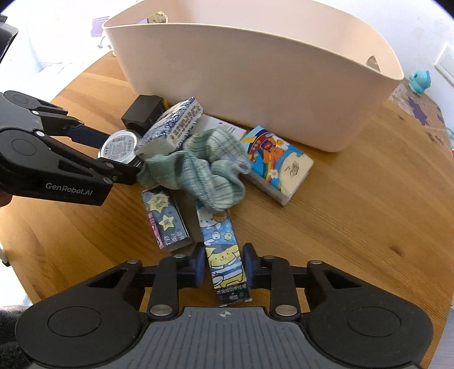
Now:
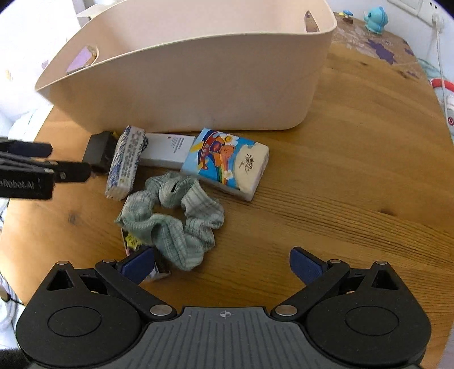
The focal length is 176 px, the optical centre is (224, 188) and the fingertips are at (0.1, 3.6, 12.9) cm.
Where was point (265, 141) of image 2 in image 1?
[310, 156]
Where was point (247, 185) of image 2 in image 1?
[289, 189]
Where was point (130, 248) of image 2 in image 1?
[153, 212]
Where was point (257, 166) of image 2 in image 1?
[301, 175]
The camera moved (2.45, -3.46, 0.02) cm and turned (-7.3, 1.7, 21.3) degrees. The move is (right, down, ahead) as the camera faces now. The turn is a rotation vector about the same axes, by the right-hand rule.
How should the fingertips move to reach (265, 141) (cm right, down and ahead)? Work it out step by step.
Same point in image 1: (310, 156)
Lens distortion: too large to triangulate
Depth ≈ 16.2 cm
Right of the camera ≈ 3.9 cm
Down from the camera ≈ -4.5 cm
From the fingertips = (right, down, depth) - fingertips = (3.9, -4.5, 16.2) - (0.1, 3.6, 12.9) = (3.8, -8.1, 3.3) cm
Between the fingers? no
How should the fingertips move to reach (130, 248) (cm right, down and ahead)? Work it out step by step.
Same point in image 1: (153, 212)
Lens distortion: too large to triangulate
Depth ≈ 14.0 cm
Right of the camera ≈ -8.8 cm
Down from the camera ≈ 5.6 cm
From the fingertips = (right, down, depth) - fingertips = (-8.8, 5.6, 14.0) - (0.1, 3.6, 12.9) = (-8.9, 2.0, 1.1) cm
Between the fingers? no
